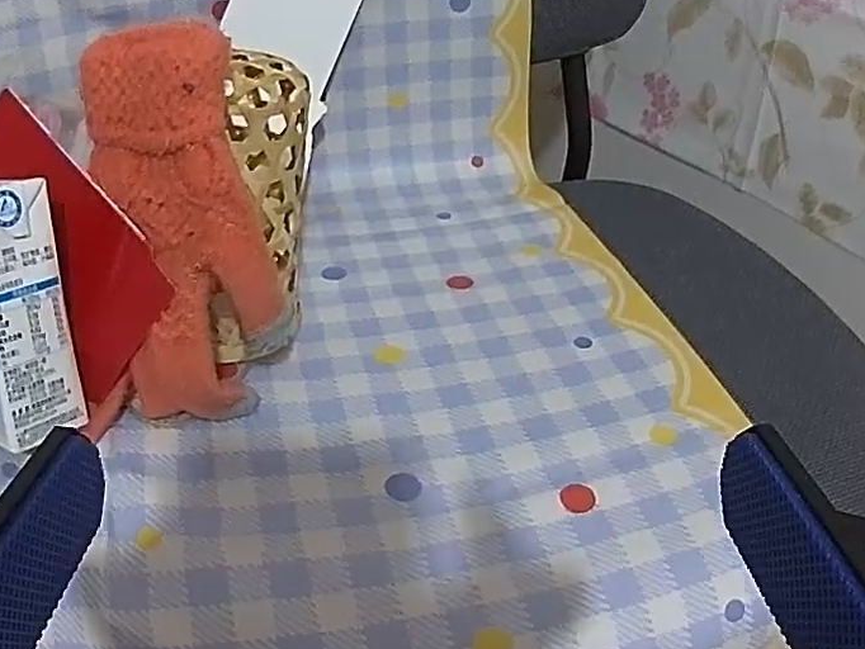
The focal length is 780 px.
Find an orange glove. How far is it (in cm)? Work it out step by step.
Pixel: (179, 193)
Edges: (143, 25), (224, 417)
Size in pixels = √((224 - 143)² + (417 - 25)²) = 400 px
Actual size ≈ 15.9 cm
Depth = focal length · actual size / size in pixels = 780 · 15.9 / 400 = 31.0 cm
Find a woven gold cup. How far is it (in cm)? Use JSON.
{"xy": [268, 142], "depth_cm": 33.7}
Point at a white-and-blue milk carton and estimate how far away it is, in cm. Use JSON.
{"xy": [4, 320], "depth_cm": 26.1}
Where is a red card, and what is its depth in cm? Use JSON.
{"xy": [71, 218], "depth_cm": 29.3}
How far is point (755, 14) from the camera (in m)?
0.58
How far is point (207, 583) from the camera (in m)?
0.24
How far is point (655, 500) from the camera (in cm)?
29.1
